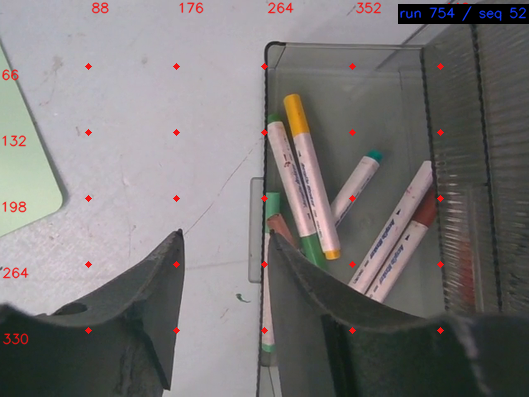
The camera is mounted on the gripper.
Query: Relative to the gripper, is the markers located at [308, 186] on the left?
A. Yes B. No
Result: B
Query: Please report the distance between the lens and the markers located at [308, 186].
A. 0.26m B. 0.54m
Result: A
